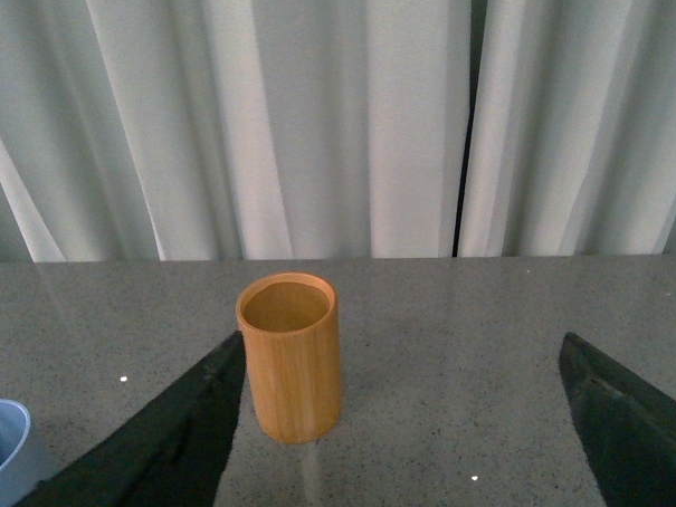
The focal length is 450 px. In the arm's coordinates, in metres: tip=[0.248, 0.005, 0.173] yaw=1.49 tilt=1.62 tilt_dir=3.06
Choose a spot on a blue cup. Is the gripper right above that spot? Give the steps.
Blue cup: at (26, 461)
Where the gripper would land: below the image
Offset right in the image ~ -0.225 m
Offset up in the image ~ 0.108 m
Image right, in the arm's axes = (cos(yaw), sin(yaw)) = (cos(1.49), sin(1.49)) = (0.081, 0.997)
Image up, in the arm's axes = (-sin(yaw), cos(yaw)) = (-0.997, 0.081)
Move = offset right * image right + offset up * image up = -0.225 * (0.081, 0.997) + 0.108 * (-0.997, 0.081) = (-0.126, -0.216) m
Goal = tip + move = (0.248, 0.005) + (-0.126, -0.216) = (0.122, -0.211) m
Distance to move = sqrt((-0.126)**2 + (-0.216)**2) = 0.250 m
Lined up (within 0.02 m)? 0.250 >= 0.02, so no
